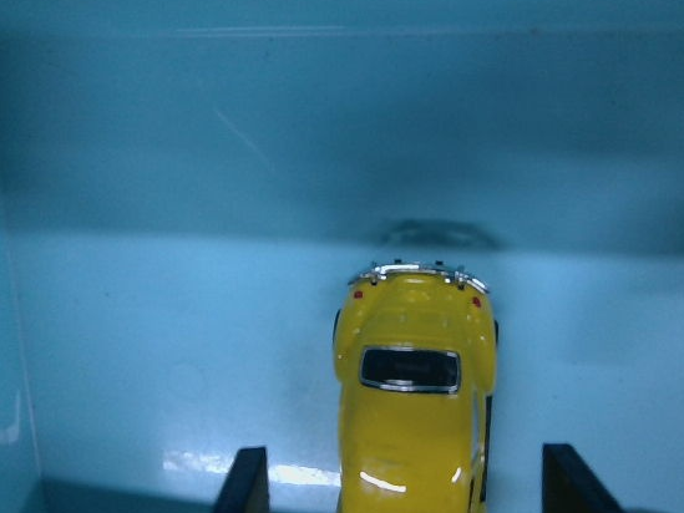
Tell me how far it is between the spot at (252, 173) and the spot at (52, 247). Give it in mm. Leave out the unit.
76
Now find how far the spot at (254, 340) is from the spot at (158, 51). Give it in mm. Leave out the unit.
95
Along the viewing direction, how far away is the spot at (218, 47) in mm? Leave out the unit.
172
How far back from the lens is the spot at (398, 462) in mm? Leave out the unit.
150
How far would I have to move to get from the spot at (218, 47) to the spot at (501, 409) in a straight line in mm? Leave out the unit.
140
What's the depth of the spot at (501, 409) in this frame in mm? Leave out the unit.
181
